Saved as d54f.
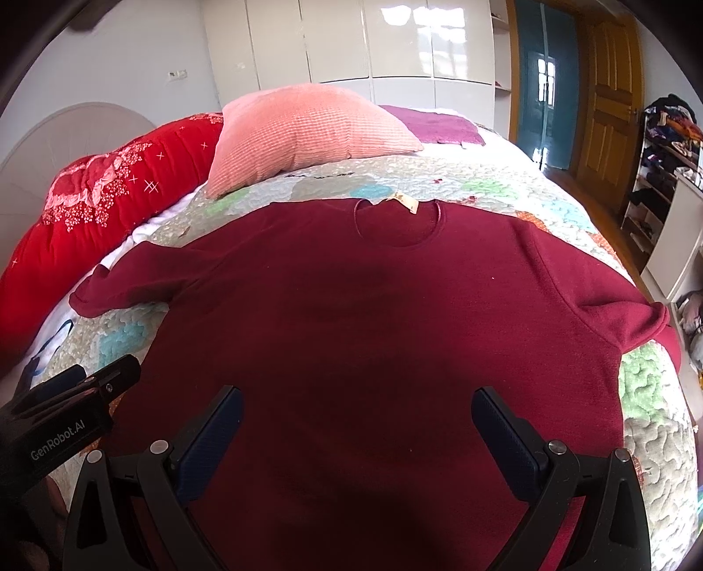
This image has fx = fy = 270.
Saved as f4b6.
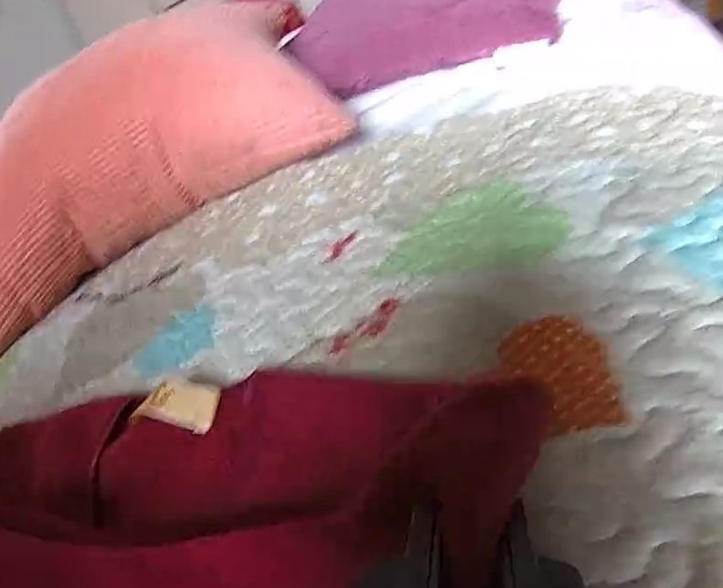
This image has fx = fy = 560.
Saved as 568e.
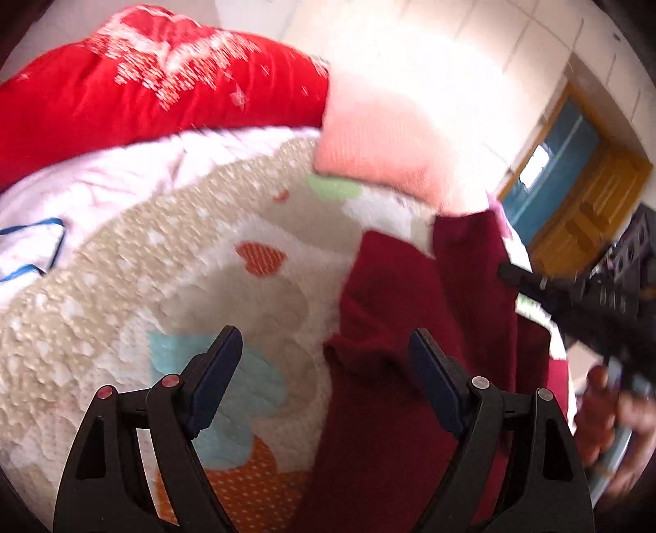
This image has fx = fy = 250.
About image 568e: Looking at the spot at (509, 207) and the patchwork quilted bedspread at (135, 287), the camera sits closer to the patchwork quilted bedspread at (135, 287).
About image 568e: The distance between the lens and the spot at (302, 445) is 12.5 centimetres.
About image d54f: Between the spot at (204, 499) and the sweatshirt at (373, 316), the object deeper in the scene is the sweatshirt at (373, 316).
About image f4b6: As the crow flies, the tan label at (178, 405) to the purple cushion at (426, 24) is 49.4 centimetres.
